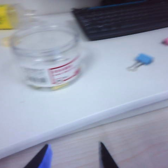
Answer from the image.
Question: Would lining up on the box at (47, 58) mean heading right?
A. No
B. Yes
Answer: A

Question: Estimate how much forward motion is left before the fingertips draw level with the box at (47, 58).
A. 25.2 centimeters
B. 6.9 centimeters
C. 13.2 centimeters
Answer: C

